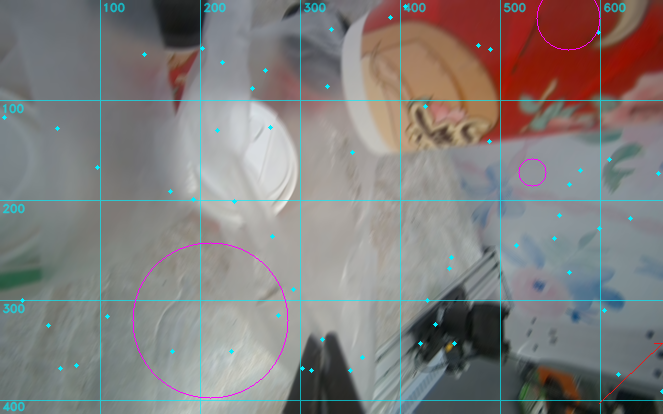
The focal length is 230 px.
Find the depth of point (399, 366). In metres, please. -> about 0.429 m
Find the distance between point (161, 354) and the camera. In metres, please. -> about 0.261 m
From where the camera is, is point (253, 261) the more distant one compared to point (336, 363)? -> yes
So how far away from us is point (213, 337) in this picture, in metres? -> about 0.288 m
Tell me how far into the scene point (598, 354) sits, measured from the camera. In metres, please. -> about 0.296 m
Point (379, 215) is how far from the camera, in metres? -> about 0.463 m
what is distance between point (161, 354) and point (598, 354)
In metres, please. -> about 0.537 m
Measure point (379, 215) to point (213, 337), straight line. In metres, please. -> about 0.332 m
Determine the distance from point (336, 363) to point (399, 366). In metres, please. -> about 0.439 m
